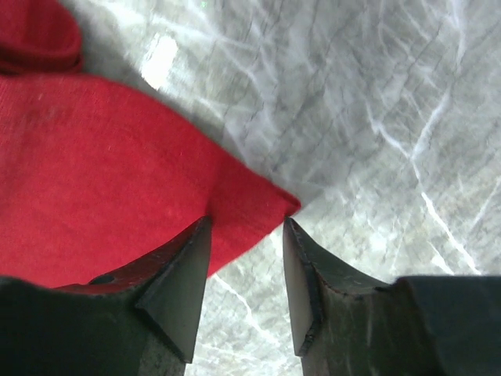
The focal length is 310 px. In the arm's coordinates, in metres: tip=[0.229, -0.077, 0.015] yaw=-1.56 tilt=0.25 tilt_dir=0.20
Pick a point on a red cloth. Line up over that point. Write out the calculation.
Red cloth: pixel (106, 172)
Where the gripper would land: (246, 218)
Error right in the picture: about -0.063 m
Error up in the picture: about 0.027 m
Picture right, in the arm's axes = (cos(yaw), sin(yaw)) = (cos(-1.56), sin(-1.56)) = (0.011, -1.000)
Picture up, in the arm's axes = (-sin(yaw), cos(yaw)) = (1.000, 0.011)
Move = error right * picture right + error up * picture up = -0.063 * (0.011, -1.000) + 0.027 * (1.000, 0.011) = (0.026, 0.063) m
Target = tip + move = (0.229, -0.077) + (0.026, 0.063) = (0.255, -0.014) m
Distance to move = sqrt(0.026^2 + 0.063^2) = 0.068 m
Lined up before the move (within 0.02 m)? 0.068 >= 0.02, so no
